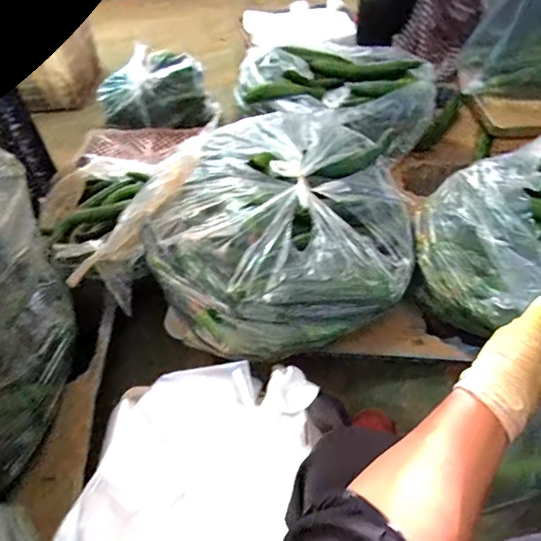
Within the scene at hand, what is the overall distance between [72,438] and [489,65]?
135.3cm

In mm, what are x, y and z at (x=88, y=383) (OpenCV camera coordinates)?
(-327, 203, 800)

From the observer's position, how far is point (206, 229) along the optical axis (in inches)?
27.49

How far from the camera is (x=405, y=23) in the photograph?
1363 mm

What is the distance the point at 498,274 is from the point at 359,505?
514mm

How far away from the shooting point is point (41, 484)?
679mm

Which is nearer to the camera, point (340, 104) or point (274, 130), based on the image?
point (274, 130)

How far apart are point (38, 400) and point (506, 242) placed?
0.757m

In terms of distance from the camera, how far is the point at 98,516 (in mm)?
614

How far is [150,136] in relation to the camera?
4.272 ft

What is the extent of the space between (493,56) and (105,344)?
1.202 meters

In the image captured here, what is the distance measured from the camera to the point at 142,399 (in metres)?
0.705

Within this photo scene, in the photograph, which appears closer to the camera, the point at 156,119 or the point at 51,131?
the point at 156,119

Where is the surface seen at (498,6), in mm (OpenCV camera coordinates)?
(544, -631, 1063)

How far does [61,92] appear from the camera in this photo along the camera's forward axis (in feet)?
5.512

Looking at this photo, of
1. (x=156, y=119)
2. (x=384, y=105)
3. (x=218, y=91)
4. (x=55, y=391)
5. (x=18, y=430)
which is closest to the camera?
(x=18, y=430)

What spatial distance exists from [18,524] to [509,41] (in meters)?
1.363

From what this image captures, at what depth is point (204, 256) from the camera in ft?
2.182

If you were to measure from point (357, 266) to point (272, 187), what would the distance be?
0.650 feet

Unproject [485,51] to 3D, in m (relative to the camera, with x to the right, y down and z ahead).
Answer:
(0.578, -0.591, 1.201)

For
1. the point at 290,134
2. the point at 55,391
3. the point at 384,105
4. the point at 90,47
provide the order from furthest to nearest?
the point at 90,47 > the point at 384,105 > the point at 290,134 > the point at 55,391

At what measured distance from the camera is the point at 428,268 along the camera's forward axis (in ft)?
2.551

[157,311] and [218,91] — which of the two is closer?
[157,311]
